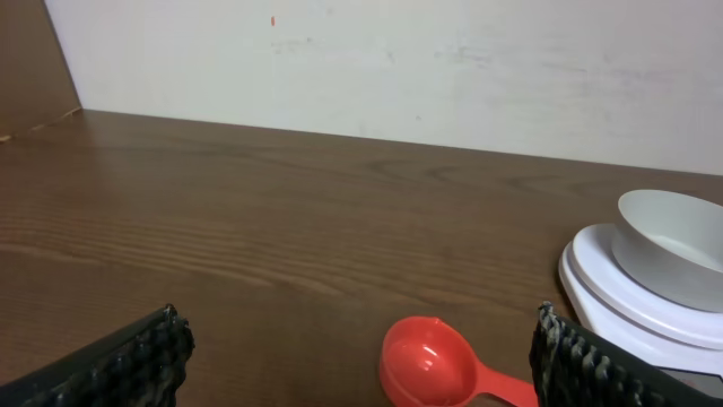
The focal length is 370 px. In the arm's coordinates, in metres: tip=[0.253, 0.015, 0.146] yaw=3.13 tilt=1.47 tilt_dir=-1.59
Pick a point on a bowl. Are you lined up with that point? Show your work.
Bowl: at (669, 226)
Going straight down, the gripper lands: below the picture
Gap right in the picture ≈ 0.281 m
Gap up in the picture ≈ 0.203 m
Picture right, in the arm's axes = (cos(yaw), sin(yaw)) = (cos(3.13), sin(3.13)) = (-1.000, 0.012)
Picture up, in the arm's axes = (-sin(yaw), cos(yaw)) = (-0.012, -1.000)
Move = gap right × picture right + gap up × picture up = 0.281 × (-1.000, 0.012) + 0.203 × (-0.012, -1.000) = (-0.283, -0.200) m
New position = tip + move = (0.253, 0.015) + (-0.283, -0.200) = (-0.030, -0.185) m
Length of the move = √((-0.283)² + (-0.200)²) = 0.347 m
Lined up (within 0.02 m)? 0.347 ≥ 0.02, so no
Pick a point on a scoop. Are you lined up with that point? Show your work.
Scoop: at (433, 372)
Going straight down, the gripper lands: below the picture
Gap right in the picture ≈ 0.058 m
Gap up in the picture ≈ 0.088 m
Picture right, in the arm's axes = (cos(yaw), sin(yaw)) = (cos(3.13), sin(3.13)) = (-1.000, 0.012)
Picture up, in the arm's axes = (-sin(yaw), cos(yaw)) = (-0.012, -1.000)
Move = gap right × picture right + gap up × picture up = 0.058 × (-1.000, 0.012) + 0.088 × (-0.012, -1.000) = (-0.059, -0.087) m
New position = tip + move = (0.253, 0.015) + (-0.059, -0.087) = (0.194, -0.072) m
Length of the move = √((-0.059)² + (-0.087)²) = 0.105 m
Lined up (within 0.02 m)? 0.105 ≥ 0.02, so no
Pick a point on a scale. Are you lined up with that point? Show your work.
Scale: at (669, 332)
Going straight down, the gripper lands: below the picture
Gap right in the picture ≈ 0.230 m
Gap up in the picture ≈ 0.111 m
Picture right, in the arm's axes = (cos(yaw), sin(yaw)) = (cos(3.13), sin(3.13)) = (-1.000, 0.012)
Picture up, in the arm's axes = (-sin(yaw), cos(yaw)) = (-0.012, -1.000)
Move = gap right × picture right + gap up × picture up = 0.230 × (-1.000, 0.012) + 0.111 × (-0.012, -1.000) = (-0.231, -0.108) m
New position = tip + move = (0.253, 0.015) + (-0.231, -0.108) = (0.022, -0.093) m
Length of the move = √((-0.231)² + (-0.108)²) = 0.255 m
Lined up (within 0.02 m)? 0.255 ≥ 0.02, so no
